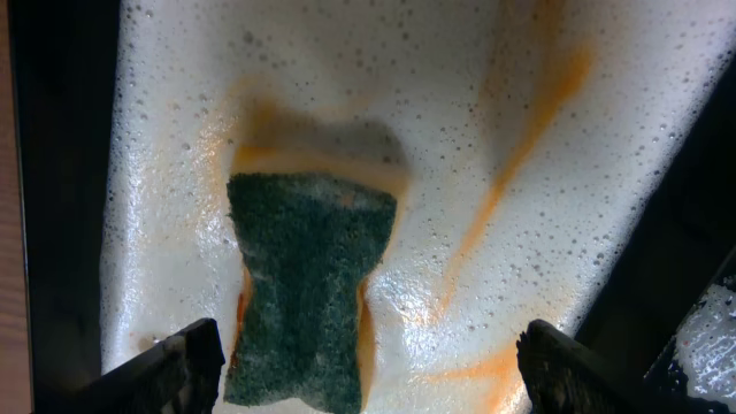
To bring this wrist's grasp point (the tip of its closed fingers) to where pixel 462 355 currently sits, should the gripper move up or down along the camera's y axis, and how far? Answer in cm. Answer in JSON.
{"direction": "down", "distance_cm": 2.7}

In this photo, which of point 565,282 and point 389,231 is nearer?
point 389,231

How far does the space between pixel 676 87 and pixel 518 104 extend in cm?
4.9

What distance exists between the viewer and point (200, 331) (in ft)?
0.279

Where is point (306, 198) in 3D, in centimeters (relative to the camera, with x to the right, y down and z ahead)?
(-1.9, -0.3, 11.0)

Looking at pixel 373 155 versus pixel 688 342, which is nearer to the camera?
pixel 373 155

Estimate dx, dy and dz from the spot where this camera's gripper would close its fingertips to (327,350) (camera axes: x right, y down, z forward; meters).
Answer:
(-0.014, 0.014, 0.031)

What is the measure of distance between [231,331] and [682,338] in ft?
0.607

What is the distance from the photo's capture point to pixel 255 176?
107 millimetres

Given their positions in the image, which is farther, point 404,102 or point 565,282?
point 565,282

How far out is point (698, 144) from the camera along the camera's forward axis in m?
0.121

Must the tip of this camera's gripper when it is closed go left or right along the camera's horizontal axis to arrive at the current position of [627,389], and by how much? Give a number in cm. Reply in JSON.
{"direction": "right", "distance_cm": 4.4}

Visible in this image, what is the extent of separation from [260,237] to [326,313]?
33 millimetres

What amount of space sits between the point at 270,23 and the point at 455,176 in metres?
0.075

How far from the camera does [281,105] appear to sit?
0.119 m

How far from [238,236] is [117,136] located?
0.182 ft

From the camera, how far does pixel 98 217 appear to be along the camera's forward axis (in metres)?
0.129

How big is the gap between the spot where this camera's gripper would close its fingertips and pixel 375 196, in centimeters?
4.0

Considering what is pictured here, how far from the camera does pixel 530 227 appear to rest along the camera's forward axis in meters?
0.133

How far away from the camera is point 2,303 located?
156mm

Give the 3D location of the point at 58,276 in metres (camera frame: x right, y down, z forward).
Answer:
(-0.102, 0.022, 0.120)

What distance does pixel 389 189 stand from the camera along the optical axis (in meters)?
0.128

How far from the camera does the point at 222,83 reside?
11.6 cm

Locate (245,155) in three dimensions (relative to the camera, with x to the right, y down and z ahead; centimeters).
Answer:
(-4.2, -1.7, 12.5)

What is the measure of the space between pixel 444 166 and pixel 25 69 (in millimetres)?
118
